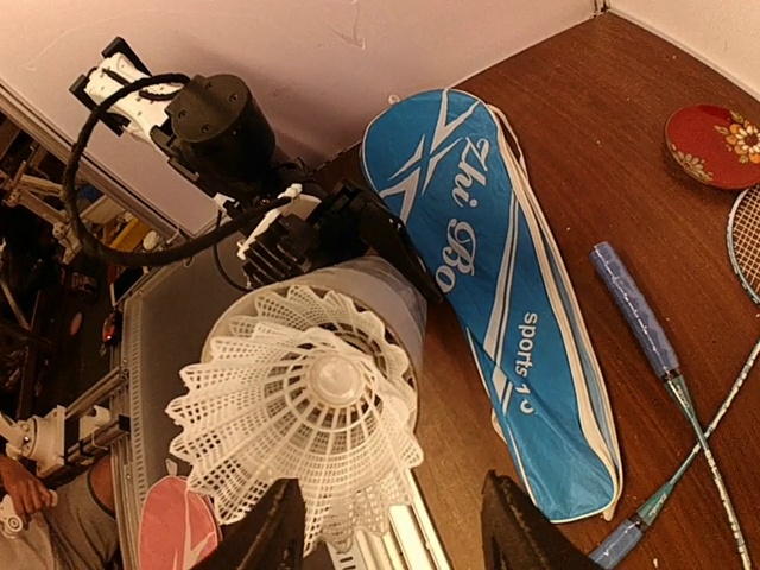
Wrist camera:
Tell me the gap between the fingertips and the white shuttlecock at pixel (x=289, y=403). Looks like 42 millimetres.
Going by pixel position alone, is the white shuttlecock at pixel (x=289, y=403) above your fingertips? Yes.
